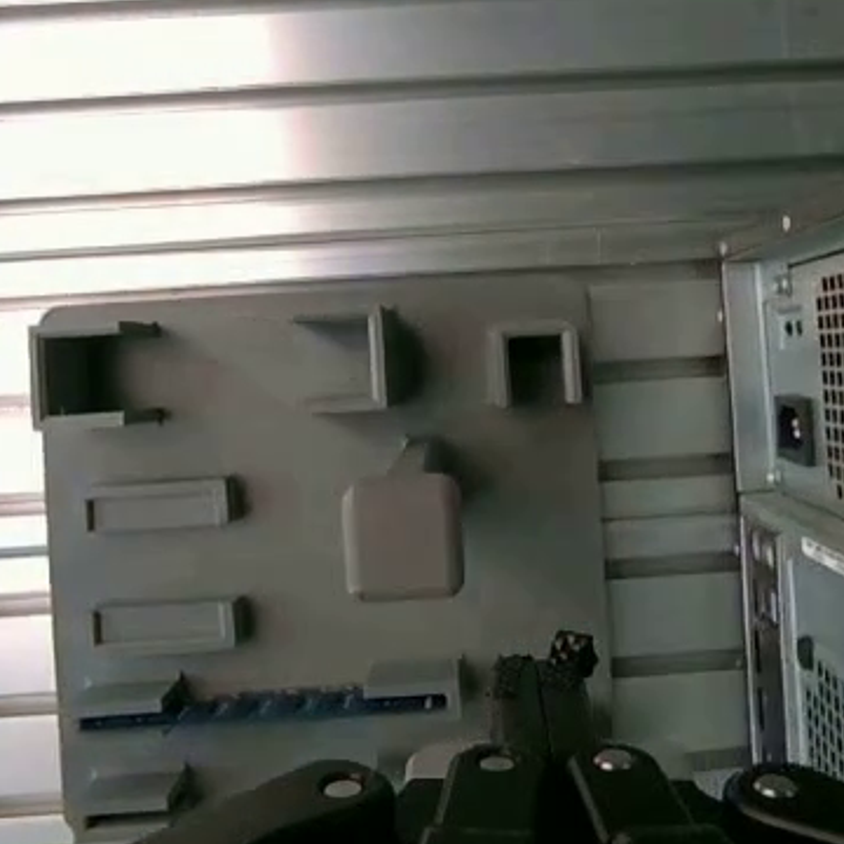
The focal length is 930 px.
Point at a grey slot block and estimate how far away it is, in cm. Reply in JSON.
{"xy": [139, 507], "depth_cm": 35.7}
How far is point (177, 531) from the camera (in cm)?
36.5
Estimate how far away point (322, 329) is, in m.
0.368
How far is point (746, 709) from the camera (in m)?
0.373
